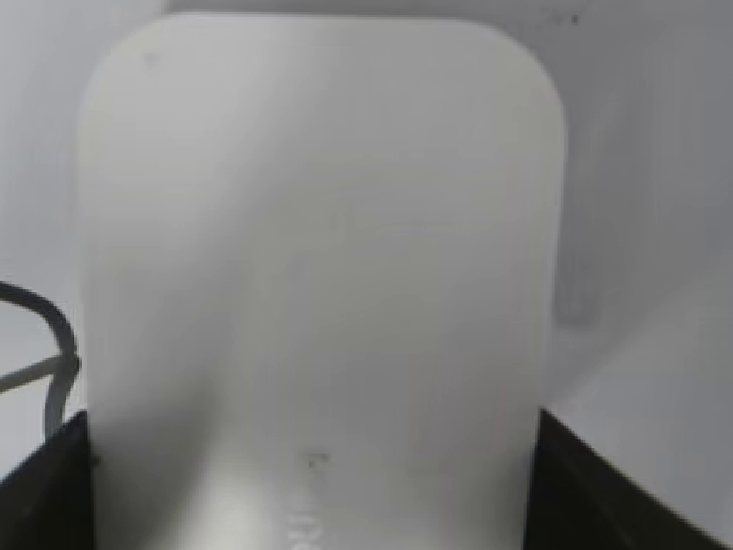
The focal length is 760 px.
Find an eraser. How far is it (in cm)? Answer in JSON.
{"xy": [317, 346], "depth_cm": 9.9}
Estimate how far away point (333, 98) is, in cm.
9.2
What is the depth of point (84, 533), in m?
0.101
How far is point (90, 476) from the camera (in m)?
0.103
